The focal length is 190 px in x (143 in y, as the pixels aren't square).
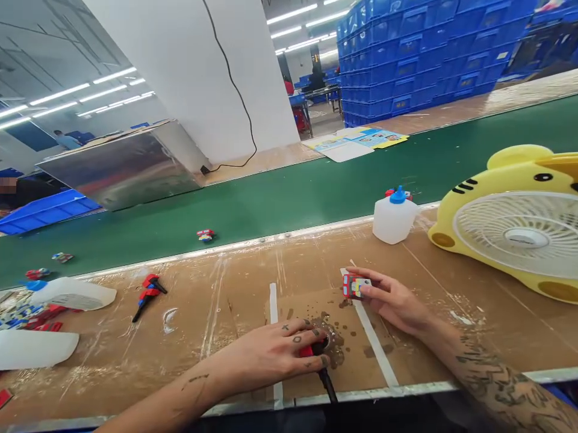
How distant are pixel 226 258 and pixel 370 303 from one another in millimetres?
400

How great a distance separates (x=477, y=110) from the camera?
1012mm

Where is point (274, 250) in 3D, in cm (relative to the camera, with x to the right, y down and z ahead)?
(-4.3, 12.9, 53.7)

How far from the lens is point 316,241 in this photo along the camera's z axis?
53.0 cm

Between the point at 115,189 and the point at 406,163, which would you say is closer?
the point at 406,163

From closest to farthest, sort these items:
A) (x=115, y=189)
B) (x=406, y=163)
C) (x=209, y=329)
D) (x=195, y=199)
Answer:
(x=209, y=329), (x=406, y=163), (x=195, y=199), (x=115, y=189)

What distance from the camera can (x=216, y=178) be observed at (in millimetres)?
1097

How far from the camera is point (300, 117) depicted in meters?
3.426

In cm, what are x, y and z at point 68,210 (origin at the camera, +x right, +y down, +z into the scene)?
(-143.1, -5.1, 118.6)

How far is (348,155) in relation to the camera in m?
0.937

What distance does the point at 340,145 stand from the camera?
104.9 centimetres

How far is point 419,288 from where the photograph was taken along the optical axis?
380mm

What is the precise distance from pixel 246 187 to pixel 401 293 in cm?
83.5

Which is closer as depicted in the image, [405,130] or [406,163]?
[406,163]

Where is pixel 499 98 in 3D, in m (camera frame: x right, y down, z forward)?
(1.173, -0.872, 1.067)

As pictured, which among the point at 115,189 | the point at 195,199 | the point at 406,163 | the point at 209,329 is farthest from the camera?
the point at 115,189

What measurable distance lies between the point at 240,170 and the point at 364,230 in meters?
0.847

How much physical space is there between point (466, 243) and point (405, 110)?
1.385m

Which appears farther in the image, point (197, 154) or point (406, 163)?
point (197, 154)

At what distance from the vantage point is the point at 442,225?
0.393 m

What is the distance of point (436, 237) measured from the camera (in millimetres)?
422

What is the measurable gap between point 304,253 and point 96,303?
599 mm

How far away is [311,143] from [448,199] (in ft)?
3.235
